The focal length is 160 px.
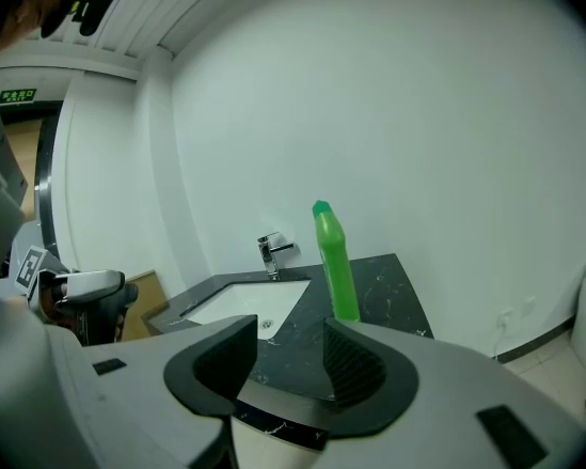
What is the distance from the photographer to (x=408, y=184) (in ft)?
1.528

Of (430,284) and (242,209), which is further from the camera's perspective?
(242,209)

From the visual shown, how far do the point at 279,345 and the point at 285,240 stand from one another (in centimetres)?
47.3

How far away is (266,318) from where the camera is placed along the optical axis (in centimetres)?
38.6

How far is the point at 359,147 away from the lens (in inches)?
19.93

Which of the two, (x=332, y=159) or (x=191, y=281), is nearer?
(x=332, y=159)

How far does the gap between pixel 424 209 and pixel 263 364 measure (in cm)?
62.9

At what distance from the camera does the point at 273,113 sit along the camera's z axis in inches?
23.38

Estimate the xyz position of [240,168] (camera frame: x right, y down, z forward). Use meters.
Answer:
(-0.245, -0.312, 0.710)

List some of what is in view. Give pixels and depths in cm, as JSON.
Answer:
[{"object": "cleaner bottle", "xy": [335, 267], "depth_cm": 21.9}]

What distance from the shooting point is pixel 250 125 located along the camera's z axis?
645 millimetres

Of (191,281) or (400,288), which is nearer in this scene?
(400,288)

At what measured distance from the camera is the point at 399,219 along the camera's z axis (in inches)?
19.69

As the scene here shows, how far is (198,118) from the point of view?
0.750 meters

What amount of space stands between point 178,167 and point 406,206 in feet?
4.017

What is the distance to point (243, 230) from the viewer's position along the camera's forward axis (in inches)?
30.59

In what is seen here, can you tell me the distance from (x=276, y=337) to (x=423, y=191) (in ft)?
1.998

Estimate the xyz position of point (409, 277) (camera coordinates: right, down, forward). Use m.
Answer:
(0.439, 0.158, 0.519)
